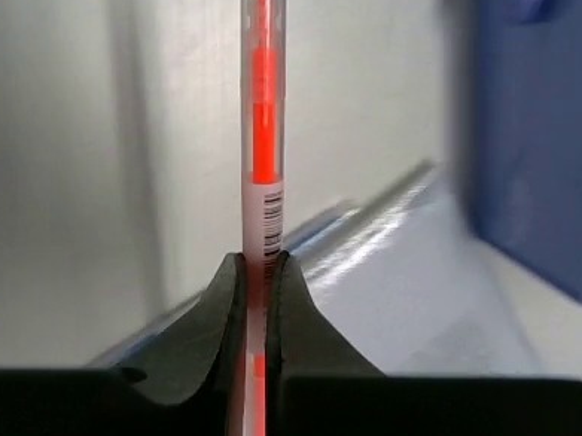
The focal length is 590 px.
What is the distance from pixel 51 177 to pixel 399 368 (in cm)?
18.9

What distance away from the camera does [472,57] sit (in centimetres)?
25.6

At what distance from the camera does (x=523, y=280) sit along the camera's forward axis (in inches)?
12.08

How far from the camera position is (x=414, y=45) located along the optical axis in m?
0.245

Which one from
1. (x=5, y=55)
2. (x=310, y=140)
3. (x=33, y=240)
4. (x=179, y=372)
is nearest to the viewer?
(x=179, y=372)

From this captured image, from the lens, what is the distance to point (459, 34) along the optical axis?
0.250m

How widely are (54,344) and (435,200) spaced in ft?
0.579

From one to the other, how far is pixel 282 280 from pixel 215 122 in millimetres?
121

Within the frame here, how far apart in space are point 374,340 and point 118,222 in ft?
0.444

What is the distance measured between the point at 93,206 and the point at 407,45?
0.145 m

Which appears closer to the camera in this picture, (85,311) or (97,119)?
(97,119)

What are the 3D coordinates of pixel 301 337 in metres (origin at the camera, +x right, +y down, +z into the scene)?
(0.002, 0.019, 0.092)

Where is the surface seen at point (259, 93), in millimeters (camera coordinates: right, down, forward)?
(-7, -28, 131)

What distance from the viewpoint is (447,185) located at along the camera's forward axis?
0.269 m

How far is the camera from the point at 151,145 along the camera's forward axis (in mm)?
225

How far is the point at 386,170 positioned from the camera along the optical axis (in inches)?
10.29

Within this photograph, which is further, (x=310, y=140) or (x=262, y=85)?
(x=310, y=140)

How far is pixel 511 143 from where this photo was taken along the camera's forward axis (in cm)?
24.4

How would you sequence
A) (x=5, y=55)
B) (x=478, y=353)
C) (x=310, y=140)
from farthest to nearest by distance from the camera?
(x=478, y=353)
(x=310, y=140)
(x=5, y=55)

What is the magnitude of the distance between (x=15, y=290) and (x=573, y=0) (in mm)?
232

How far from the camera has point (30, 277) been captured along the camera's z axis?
0.228m

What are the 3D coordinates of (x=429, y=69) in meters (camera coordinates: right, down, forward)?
(0.060, -0.065, 0.251)

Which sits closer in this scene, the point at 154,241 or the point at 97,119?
the point at 97,119
